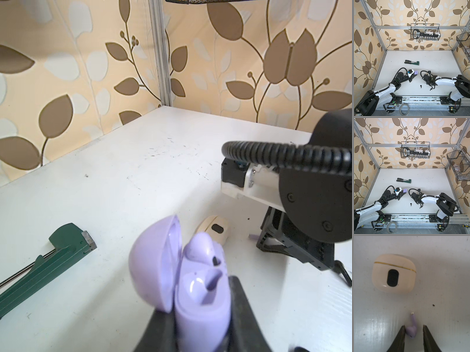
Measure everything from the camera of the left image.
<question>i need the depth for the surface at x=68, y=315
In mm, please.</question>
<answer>Somewhere near 251 millimeters.</answer>
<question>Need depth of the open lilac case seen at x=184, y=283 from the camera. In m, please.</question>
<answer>Somewhere near 0.074 meters.</answer>
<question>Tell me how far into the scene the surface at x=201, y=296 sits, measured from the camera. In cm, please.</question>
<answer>7.2 centimeters from the camera.</answer>
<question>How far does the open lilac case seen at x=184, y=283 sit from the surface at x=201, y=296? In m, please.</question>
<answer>Close to 0.008 meters.</answer>
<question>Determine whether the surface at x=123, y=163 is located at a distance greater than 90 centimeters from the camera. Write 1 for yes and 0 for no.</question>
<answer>0</answer>
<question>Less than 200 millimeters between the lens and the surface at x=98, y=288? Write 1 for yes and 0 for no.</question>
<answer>0</answer>
